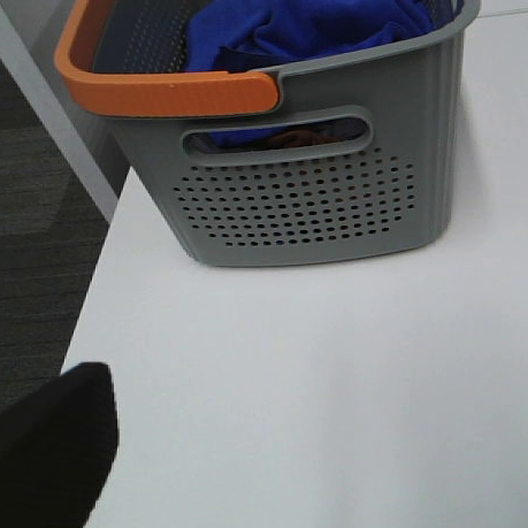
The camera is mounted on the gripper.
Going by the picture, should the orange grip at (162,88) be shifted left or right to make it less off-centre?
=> right
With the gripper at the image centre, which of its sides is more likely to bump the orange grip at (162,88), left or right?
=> left
